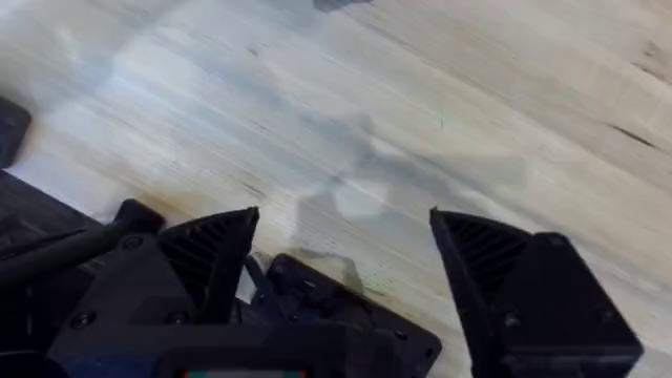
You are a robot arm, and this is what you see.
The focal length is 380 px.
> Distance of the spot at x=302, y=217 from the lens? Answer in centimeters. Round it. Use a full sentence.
The spot at x=302, y=217 is at a depth of 41cm.
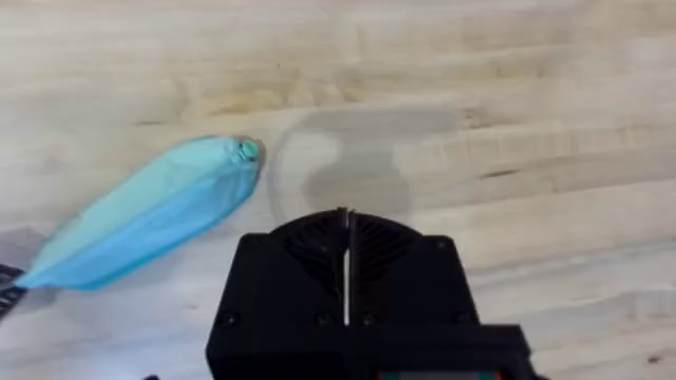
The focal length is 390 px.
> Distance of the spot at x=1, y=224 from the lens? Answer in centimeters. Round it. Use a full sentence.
The spot at x=1, y=224 is at a depth of 41cm.
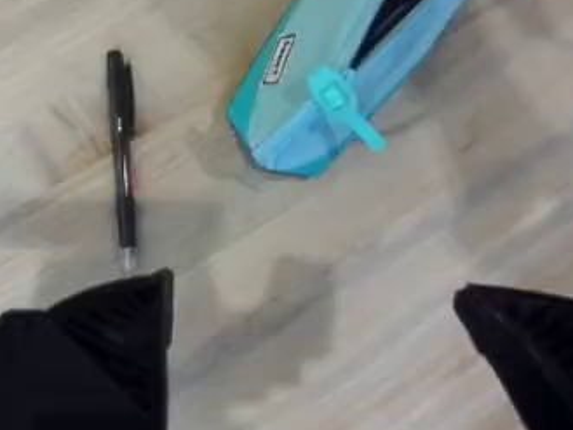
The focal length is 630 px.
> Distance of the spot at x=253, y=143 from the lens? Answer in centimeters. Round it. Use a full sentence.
The spot at x=253, y=143 is at a depth of 40cm.
